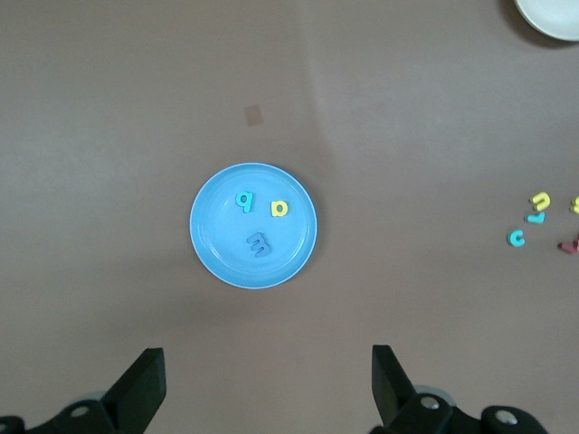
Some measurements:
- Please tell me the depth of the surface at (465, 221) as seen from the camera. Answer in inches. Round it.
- 22 inches.
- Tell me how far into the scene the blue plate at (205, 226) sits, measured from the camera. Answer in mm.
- The depth is 559 millimetres.
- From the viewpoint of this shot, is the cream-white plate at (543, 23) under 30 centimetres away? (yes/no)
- No
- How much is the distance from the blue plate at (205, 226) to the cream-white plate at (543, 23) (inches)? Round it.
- Around 23 inches.
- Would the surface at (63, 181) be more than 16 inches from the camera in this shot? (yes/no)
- Yes
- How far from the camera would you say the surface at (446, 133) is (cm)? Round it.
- 54 centimetres, roughly.
